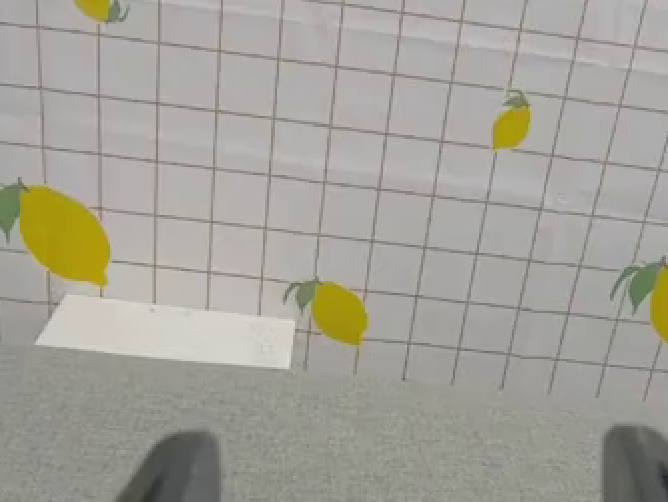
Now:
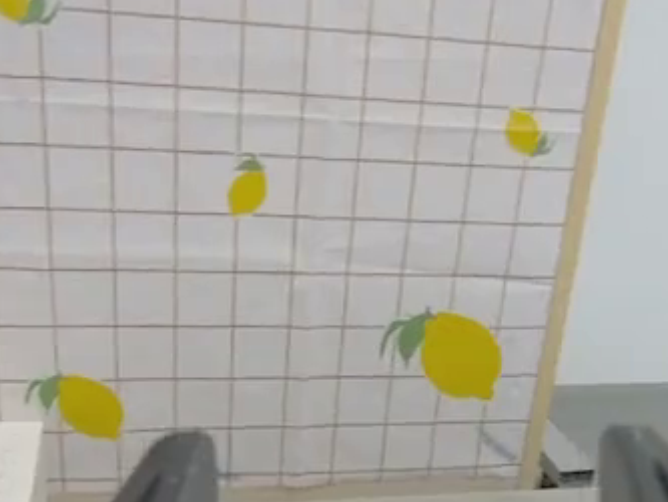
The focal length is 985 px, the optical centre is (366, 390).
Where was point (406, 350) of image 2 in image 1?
[636, 296]
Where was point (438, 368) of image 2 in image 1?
[664, 317]
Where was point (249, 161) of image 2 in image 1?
[517, 98]
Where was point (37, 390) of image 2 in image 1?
[295, 292]
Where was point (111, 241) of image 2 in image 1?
[380, 161]
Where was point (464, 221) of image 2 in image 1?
out of view
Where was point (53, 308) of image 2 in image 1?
[319, 217]
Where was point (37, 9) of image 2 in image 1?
out of view
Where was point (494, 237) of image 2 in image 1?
out of view
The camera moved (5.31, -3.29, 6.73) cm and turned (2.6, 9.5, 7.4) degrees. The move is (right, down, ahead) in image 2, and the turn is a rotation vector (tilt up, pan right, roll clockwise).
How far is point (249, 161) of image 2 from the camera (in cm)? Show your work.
Same point in image 1: (517, 98)
Lens distortion: small
With the camera's turn undone = (517, 98) rotated by (-2.6, -9.5, -7.4) degrees = (317, 142)
Parallax in x = 317 − 249 = 68 px
Pixels from centre = 317 − 366 = -49 px
Depth = (focal length × move right − pixels from centre × move ahead) ÷ parallax = (985 × 5.31 − (-49) × 6.73) ÷ 68 = (5230.35 − (-329.77)) ÷ 68 = 5560.12 ÷ 68 = 81.8 cm
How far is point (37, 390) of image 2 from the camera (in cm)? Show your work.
Same point in image 1: (295, 292)
Lens distortion: small
With the camera's turn undone = (295, 292) rotated by (-2.6, -9.5, -7.4) degrees = (119, 356)
Parallax in x = 119 − 37 = 82 px
Pixels from centre = 119 − 366 = -247 px
Depth = (focal length × move right − pixels from centre × move ahead) ÷ parallax = (985 × 5.31 − (-247) × 6.73) ÷ 82 = (5230.35 − (-1662.31)) ÷ 82 = 6892.66 ÷ 82 = 84.1 cm
